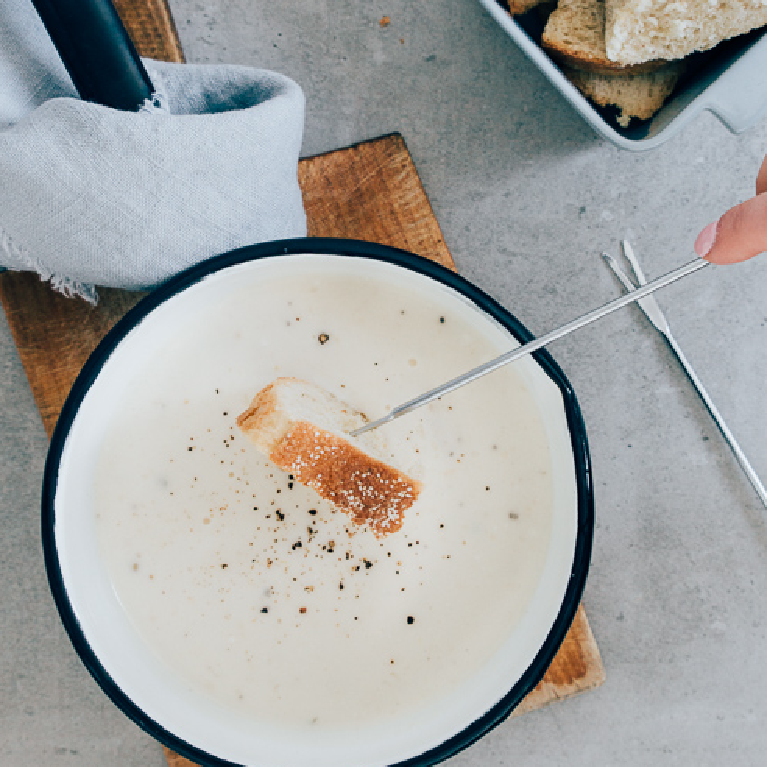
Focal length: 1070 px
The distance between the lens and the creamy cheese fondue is 36.5cm.
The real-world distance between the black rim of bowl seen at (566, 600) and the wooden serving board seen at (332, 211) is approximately 15.7cm.
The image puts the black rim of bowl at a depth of 34.5cm.
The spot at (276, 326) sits 35.8cm from the camera.
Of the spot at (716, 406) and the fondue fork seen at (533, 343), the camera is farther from the spot at (716, 406).
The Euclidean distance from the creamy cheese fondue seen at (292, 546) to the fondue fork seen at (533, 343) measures 11.1cm.
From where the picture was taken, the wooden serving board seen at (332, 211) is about 39.5cm away.
